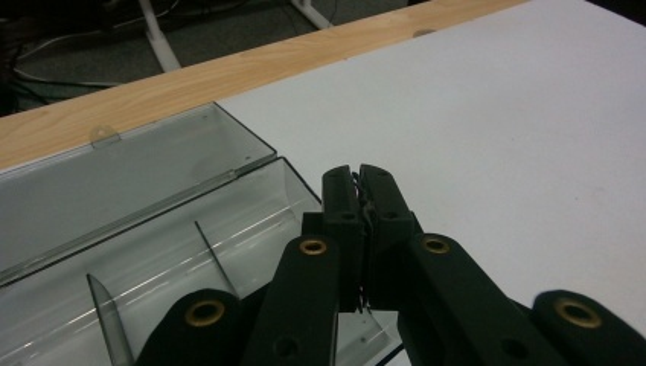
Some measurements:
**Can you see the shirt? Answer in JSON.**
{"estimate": false}

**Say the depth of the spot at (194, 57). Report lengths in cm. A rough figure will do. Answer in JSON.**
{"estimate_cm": 143}

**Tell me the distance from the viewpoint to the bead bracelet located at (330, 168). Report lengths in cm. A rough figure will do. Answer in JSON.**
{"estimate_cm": null}

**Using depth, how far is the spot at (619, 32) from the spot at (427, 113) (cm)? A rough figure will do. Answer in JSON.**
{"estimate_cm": 33}

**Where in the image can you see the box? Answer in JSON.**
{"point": [153, 252]}

